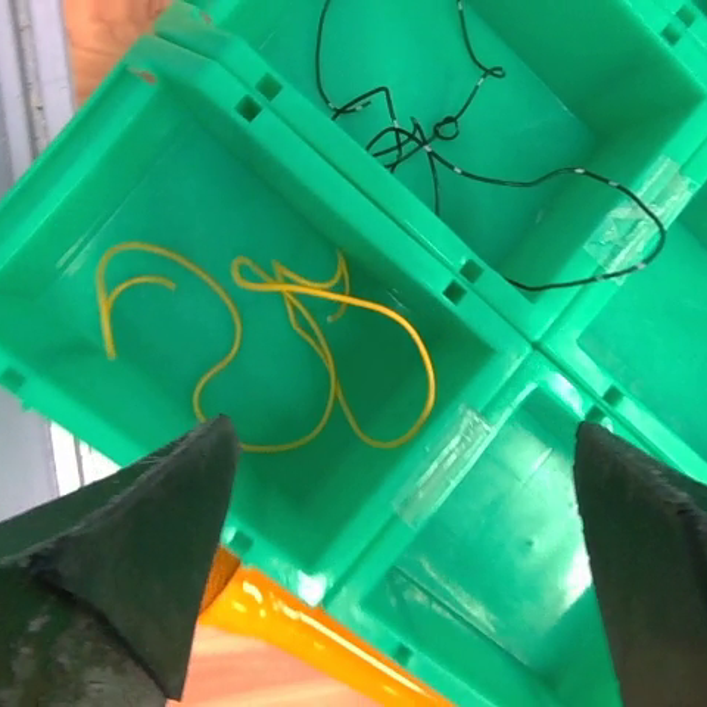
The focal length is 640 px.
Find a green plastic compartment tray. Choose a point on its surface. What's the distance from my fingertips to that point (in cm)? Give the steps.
Where the fingertips would meet: pixel (401, 434), depth ≈ 14.9 cm
Green plastic compartment tray: pixel (177, 170), depth ≈ 26.9 cm
Ahead = object depth - fingertip depth = 26.9 - 14.9 = 12.0 cm
Right of the fingertips ≈ -9.6 cm
Down from the fingertips ≈ -9.8 cm
Distance = √(ahead² + right² + down²) = √(12.0² + (-9.6)² + (-9.8)²) = 18.2 cm
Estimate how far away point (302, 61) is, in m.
0.272
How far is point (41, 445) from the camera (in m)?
0.286
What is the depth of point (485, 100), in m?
0.289
